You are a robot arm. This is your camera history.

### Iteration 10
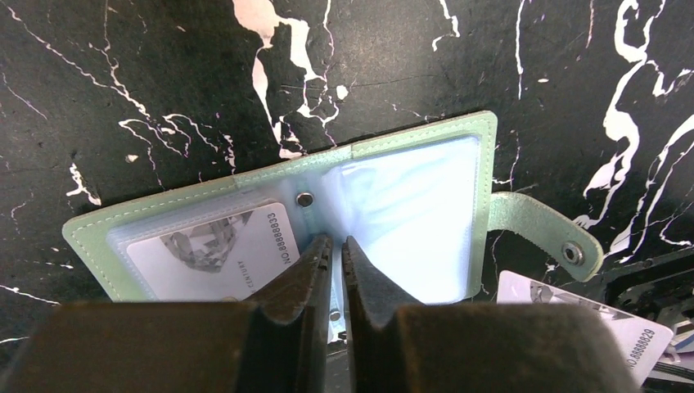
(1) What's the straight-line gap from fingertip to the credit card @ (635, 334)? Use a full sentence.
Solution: The gap between the jaw tips and the credit card @ (635, 334) is about 11.1cm.

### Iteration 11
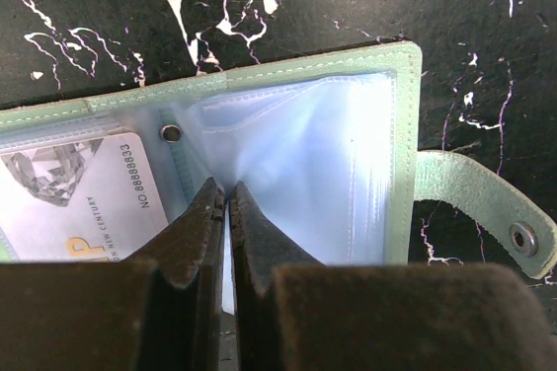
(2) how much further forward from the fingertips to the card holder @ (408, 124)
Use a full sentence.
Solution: To be level with the card holder @ (408, 124), the gripper must still advance 1.0cm.
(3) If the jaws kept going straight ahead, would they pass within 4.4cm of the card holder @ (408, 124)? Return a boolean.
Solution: false

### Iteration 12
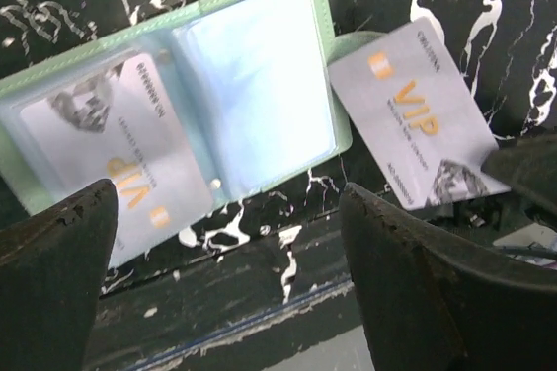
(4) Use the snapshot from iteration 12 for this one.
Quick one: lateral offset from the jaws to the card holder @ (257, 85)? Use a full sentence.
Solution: Measured left/right from the fingertips, the card holder @ (257, 85) sits 1.3cm right.
